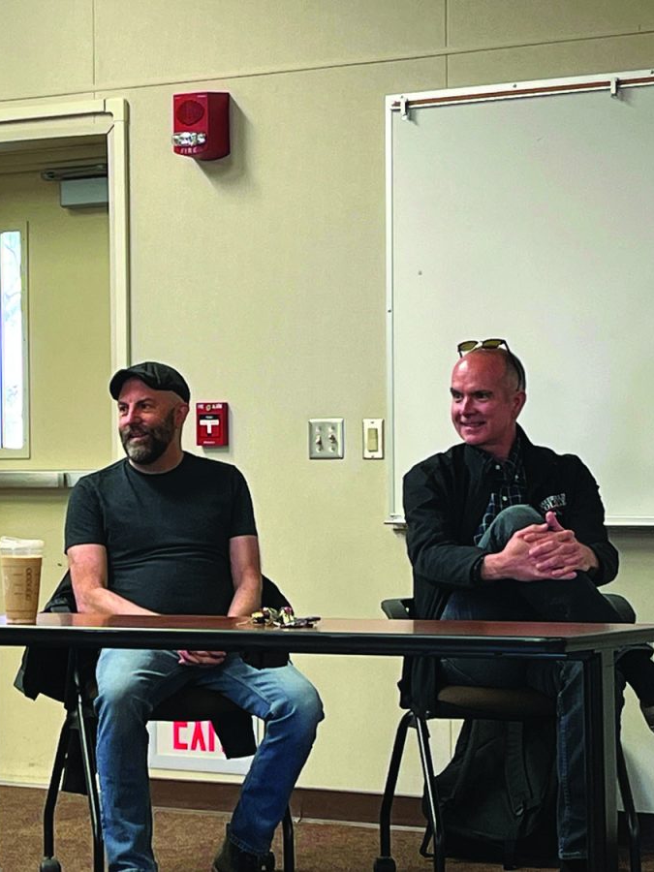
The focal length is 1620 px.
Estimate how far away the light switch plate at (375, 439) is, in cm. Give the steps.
Endpoints: (373, 418), (373, 460)
Real span ≈ 11.5 cm
Span in the image = 460 − 418 = 42 px
Distance = focal length × real span / span in the image = 1620 × 11.5 / 42 = 443.6 cm
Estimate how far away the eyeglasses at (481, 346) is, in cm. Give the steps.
Endpoints: (457, 349), (508, 344)
Real span ≈ 12.6 cm
Span in the image = √((508 − 457)² + (349 − 344)²) = 51 px
Distance = focal length × real span / span in the image = 1620 × 12.6 / 51 = 400.2 cm
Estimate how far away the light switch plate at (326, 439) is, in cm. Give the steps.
Endpoints: (326, 418), (326, 460)
Real span ≈ 11.7 cm
Span in the image = 460 − 418 = 42 px
Distance = focal length × real span / span in the image = 1620 × 11.7 / 42 = 451.3 cm
